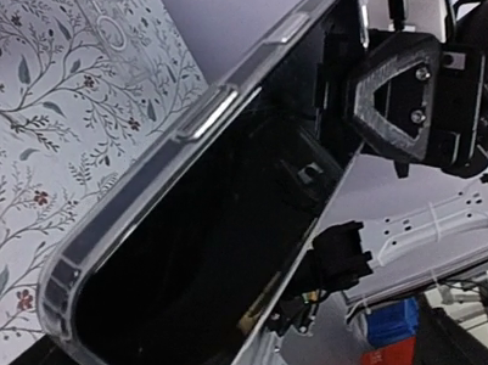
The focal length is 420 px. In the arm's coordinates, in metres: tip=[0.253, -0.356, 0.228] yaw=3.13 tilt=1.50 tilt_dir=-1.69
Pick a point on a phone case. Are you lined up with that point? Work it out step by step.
Phone case: pixel (110, 222)
Where the gripper would land if it went straight down: (206, 348)
Offset right in the picture ≈ -0.049 m
Offset up in the picture ≈ -0.001 m
Picture right, in the arm's axes = (cos(yaw), sin(yaw)) = (cos(3.13), sin(3.13)) = (-1.000, 0.012)
Picture up, in the arm's axes = (-sin(yaw), cos(yaw)) = (-0.012, -1.000)
Move = offset right × picture right + offset up × picture up = -0.049 × (-1.000, 0.012) + (-0.001) × (-0.012, -1.000) = (0.049, 0.000) m
New position = tip + move = (0.253, -0.356) + (0.049, 0.000) = (0.302, -0.356) m
Distance to move = √(0.049² + 0.000²) = 0.049 m
Lined up (within 0.02 m)? 0.049 ≥ 0.02, so no
